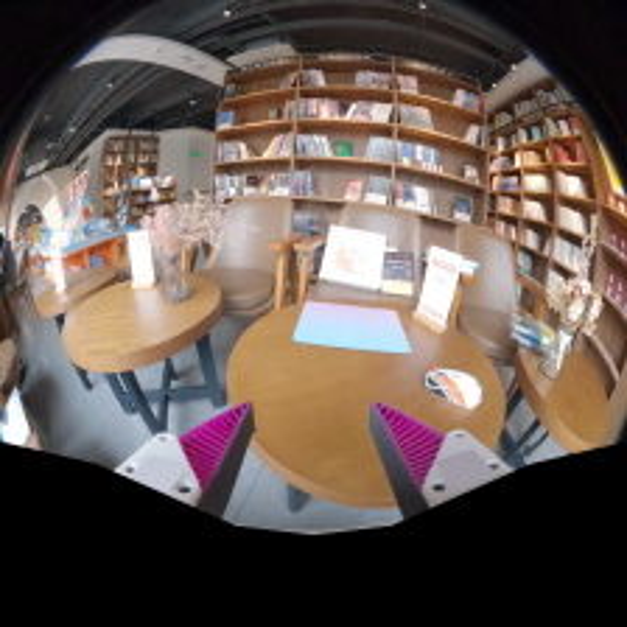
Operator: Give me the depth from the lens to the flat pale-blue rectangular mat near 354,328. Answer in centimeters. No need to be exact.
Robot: Around 59 cm.
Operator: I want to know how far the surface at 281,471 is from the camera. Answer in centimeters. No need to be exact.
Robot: It's about 28 cm away.
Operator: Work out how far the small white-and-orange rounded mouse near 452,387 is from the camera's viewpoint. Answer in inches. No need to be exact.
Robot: Estimated at 15 in.
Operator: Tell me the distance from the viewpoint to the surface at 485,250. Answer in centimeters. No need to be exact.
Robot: Around 104 cm.
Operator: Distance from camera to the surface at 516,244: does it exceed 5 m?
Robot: No.
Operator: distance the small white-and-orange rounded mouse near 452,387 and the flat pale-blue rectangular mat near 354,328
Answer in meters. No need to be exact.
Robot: Estimated: 0.28 m.
